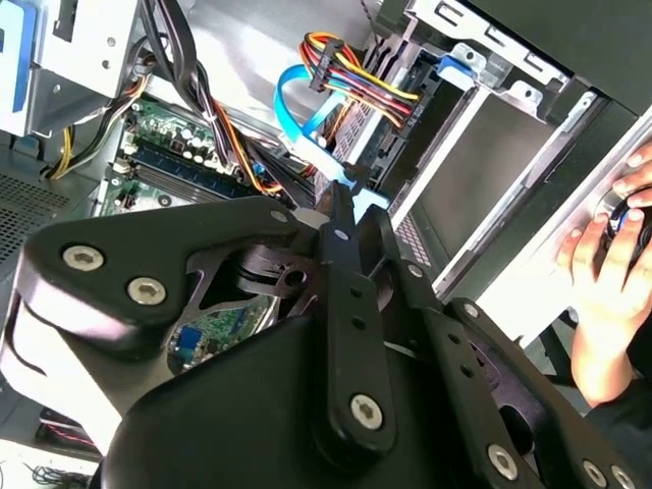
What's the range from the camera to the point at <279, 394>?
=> 2.7 in.
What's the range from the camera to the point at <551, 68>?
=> 6.9 in.
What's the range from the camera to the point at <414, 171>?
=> 8.5 in.
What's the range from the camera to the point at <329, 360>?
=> 2.8 in.
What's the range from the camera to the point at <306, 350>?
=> 3.1 in.
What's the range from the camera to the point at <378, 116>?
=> 8.1 in.
